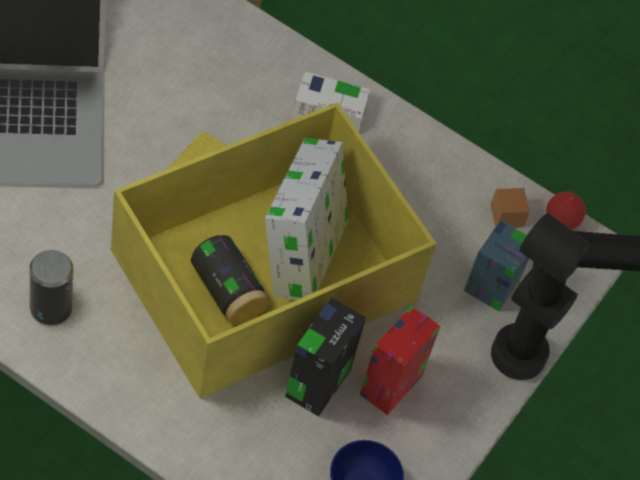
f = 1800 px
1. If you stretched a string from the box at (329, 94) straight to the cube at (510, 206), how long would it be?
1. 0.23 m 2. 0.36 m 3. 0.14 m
2
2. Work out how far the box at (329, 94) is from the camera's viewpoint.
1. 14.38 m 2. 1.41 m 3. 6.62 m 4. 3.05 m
4
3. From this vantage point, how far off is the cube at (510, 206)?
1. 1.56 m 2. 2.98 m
2
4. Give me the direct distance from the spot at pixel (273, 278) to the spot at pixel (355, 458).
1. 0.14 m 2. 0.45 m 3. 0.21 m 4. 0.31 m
4
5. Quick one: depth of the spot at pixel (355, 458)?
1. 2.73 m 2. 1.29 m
1
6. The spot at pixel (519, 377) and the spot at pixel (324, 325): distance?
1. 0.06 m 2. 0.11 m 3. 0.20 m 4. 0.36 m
4
